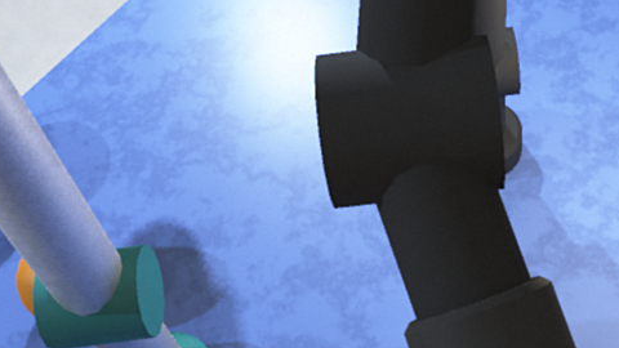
Operator: In this picture, how far from the camera is the surface at (512, 138)?
Robot: ~87.3 centimeters
Operator: Given the surface at (263, 9) and the surface at (421, 106), return the one closer to the camera.
Robot: the surface at (421, 106)
Operator: If I drew a straight line from the surface at (534, 315) to the surface at (512, 138), how long would it be?
Robot: ~56.3 centimeters
Operator: What's the distance from my viewpoint to the surface at (111, 223)?
Robot: ~93.9 centimeters
